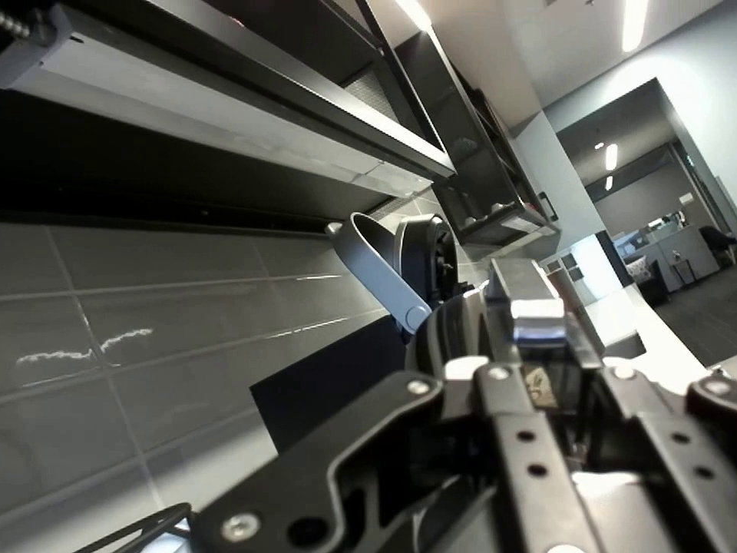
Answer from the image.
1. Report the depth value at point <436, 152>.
120.9 cm
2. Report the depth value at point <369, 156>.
96.0 cm
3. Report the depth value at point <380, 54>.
140.6 cm
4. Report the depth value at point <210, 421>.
77.9 cm
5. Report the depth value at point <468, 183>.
289.4 cm
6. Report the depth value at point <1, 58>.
47.3 cm
